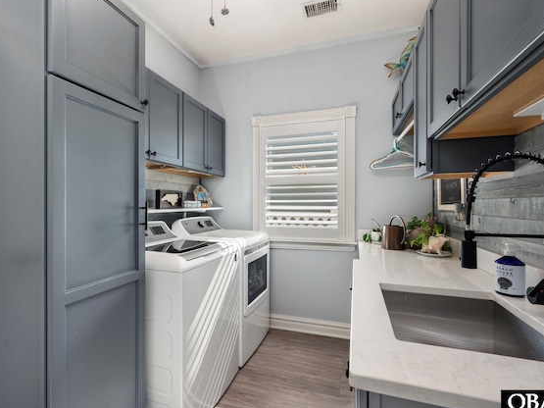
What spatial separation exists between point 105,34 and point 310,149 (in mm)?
2031

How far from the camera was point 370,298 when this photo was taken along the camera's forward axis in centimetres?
111

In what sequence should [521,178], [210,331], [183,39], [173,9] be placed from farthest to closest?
[183,39], [173,9], [210,331], [521,178]

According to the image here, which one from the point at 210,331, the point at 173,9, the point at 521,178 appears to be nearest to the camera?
the point at 521,178

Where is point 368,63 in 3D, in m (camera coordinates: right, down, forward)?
(0.93, -1.37, 2.77)

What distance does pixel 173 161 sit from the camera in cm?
226

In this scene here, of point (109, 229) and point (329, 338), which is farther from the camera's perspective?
point (329, 338)

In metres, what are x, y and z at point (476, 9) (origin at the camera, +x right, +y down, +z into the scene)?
(0.65, -0.62, 0.93)

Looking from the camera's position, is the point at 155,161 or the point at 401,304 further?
the point at 155,161

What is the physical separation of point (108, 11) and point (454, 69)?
1.52 meters

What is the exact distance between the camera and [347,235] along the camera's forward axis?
2.81 meters

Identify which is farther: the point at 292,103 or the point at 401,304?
the point at 292,103

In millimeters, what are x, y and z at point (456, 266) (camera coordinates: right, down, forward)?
(1077, 365, 1702)

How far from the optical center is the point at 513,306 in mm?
1010

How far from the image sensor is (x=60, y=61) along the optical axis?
1055 millimetres

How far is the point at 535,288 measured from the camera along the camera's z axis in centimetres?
85

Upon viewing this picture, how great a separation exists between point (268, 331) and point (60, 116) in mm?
2568

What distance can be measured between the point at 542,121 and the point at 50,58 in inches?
74.8

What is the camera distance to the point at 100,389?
125 cm

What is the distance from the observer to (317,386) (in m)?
2.03

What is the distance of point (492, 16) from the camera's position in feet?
2.69

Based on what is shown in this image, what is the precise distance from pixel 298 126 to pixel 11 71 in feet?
7.55

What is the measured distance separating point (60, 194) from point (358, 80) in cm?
267
